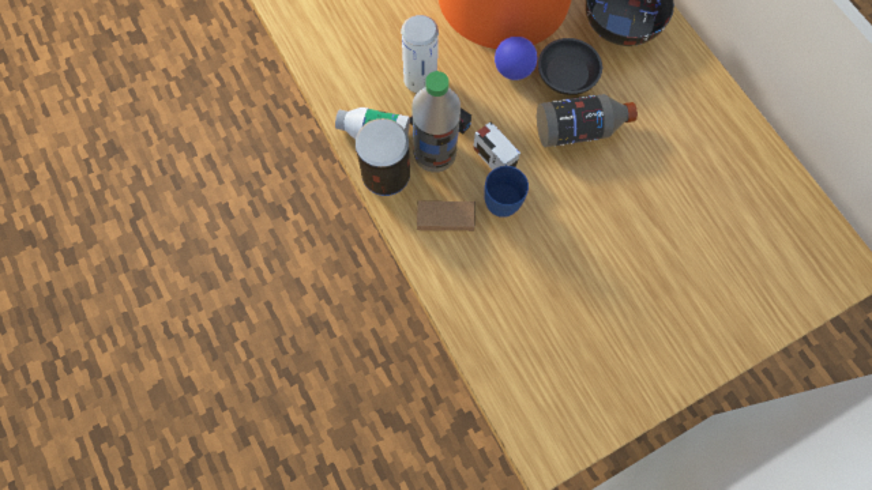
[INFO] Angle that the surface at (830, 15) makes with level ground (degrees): 90
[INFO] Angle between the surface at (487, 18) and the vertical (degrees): 1
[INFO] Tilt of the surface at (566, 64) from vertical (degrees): 90
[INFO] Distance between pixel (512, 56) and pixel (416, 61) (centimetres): 15.3
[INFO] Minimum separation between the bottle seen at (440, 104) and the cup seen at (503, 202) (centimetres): 6.6
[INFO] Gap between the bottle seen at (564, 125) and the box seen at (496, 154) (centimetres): 5.0
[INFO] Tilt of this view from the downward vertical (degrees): 19
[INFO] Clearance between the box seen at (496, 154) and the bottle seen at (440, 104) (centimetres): 2.6
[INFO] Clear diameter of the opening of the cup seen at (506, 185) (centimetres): 5.9
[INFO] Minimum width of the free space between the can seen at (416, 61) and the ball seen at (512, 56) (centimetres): 9.2
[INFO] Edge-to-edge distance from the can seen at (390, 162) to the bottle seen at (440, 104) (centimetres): 1.4
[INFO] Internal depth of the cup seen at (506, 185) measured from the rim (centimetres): 5.1
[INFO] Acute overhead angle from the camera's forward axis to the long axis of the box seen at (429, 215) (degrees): 88
